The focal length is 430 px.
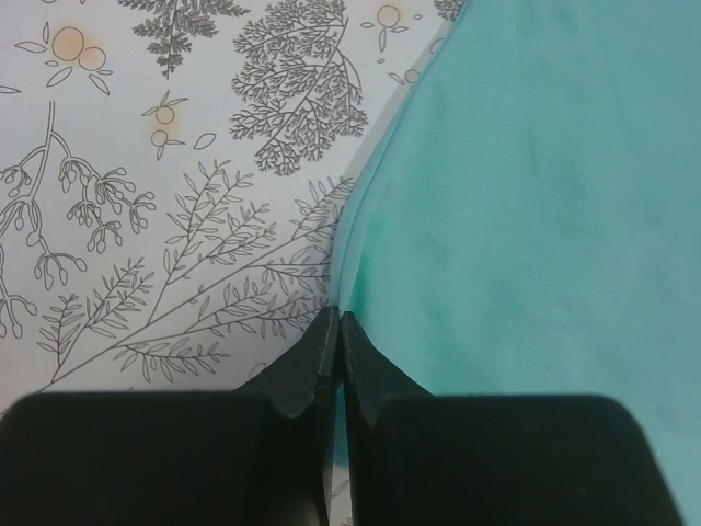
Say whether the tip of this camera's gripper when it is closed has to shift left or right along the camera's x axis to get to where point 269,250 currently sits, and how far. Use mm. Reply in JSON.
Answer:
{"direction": "left", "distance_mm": 26}

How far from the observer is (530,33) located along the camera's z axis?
0.565 ft

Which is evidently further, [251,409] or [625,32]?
[625,32]

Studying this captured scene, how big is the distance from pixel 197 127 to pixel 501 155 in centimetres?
11.9

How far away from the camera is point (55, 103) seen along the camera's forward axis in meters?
0.157

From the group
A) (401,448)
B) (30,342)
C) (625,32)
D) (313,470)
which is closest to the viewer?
(401,448)

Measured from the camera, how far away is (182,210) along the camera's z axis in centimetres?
16.1

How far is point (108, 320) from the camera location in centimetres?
15.8

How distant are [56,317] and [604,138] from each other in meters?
0.225

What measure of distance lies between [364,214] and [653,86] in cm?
13.3

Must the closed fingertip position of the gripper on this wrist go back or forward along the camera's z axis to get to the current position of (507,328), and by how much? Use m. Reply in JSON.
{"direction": "forward", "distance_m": 0.022}

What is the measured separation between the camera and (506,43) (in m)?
0.172

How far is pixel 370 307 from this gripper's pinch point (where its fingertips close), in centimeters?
1.9

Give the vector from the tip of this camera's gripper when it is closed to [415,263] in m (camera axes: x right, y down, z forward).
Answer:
(0.030, -0.019, 0.018)

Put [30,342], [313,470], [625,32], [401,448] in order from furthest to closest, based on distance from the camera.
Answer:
[625,32] > [30,342] > [313,470] > [401,448]

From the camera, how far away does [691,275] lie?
0.178 m

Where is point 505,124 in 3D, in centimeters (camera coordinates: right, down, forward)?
(6.6, -5.7, 17.1)

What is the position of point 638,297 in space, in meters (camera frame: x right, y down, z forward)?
(0.123, 0.013, 0.176)

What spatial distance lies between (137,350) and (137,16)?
125mm

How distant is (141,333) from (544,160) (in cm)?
17.1

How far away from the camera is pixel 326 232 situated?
0.166m

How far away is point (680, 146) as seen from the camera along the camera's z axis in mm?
177

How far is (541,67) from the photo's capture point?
0.173 m

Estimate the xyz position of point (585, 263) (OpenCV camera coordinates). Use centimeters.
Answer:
(9.9, -0.1, 17.4)

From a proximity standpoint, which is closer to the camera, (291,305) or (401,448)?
(401,448)

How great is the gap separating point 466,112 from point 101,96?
0.139 metres
